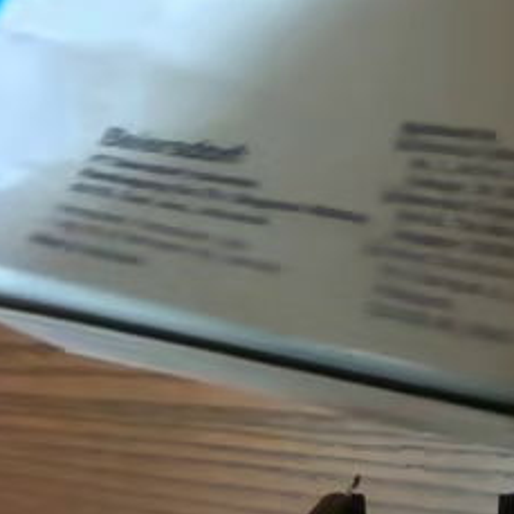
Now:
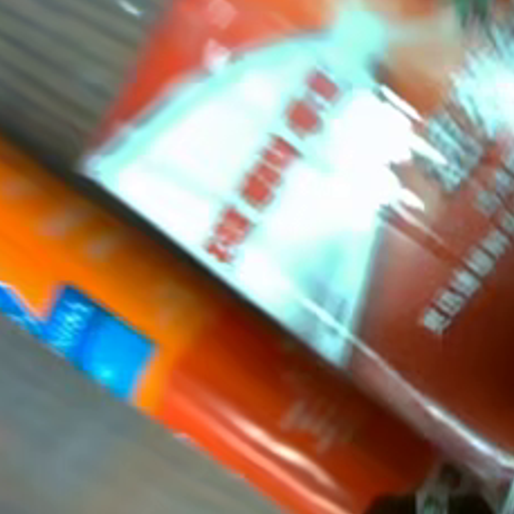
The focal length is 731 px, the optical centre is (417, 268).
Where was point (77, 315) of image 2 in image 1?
out of view
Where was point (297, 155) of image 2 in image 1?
out of view
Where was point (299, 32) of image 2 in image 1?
out of view
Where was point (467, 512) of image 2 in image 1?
on the gripper
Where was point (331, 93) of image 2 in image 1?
out of view
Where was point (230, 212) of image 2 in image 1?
out of view
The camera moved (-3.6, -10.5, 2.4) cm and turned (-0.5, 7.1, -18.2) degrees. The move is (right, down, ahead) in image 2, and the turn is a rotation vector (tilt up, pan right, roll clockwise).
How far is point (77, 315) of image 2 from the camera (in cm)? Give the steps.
In image 1: out of view, so can't triangulate
Depth ≈ 12.6 cm
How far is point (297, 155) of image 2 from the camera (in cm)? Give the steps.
In image 1: out of view, so can't triangulate
Depth ≈ 10.9 cm
